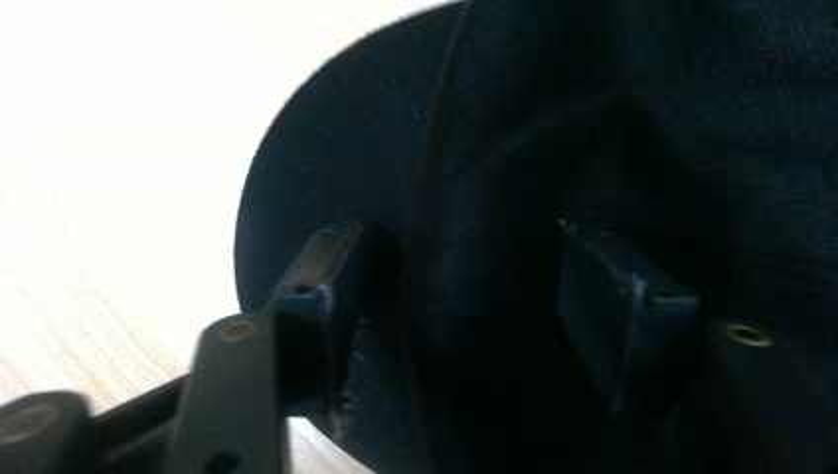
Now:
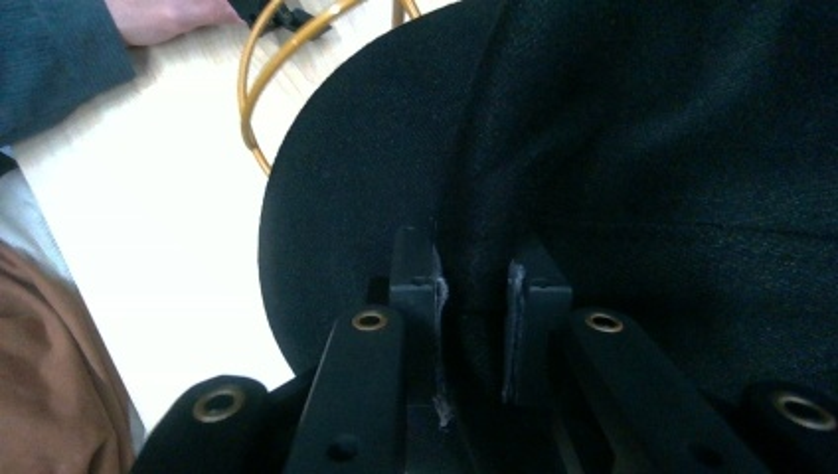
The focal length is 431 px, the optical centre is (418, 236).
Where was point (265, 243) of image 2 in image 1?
moved
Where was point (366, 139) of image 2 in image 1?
moved
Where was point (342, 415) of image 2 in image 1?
on the gripper
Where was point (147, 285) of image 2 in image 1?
out of view
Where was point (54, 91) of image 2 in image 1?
out of view
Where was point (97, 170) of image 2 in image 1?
out of view
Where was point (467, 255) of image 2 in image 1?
moved
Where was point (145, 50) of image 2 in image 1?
out of view
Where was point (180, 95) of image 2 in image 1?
out of view
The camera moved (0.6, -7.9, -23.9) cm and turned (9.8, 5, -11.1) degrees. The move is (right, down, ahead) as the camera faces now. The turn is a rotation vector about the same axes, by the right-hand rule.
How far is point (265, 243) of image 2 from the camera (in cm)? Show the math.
Same point in image 1: it moved, so can't triangulate
Depth ≈ 14.6 cm
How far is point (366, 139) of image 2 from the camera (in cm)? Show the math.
Same point in image 1: it moved, so can't triangulate
Depth ≈ 13.4 cm
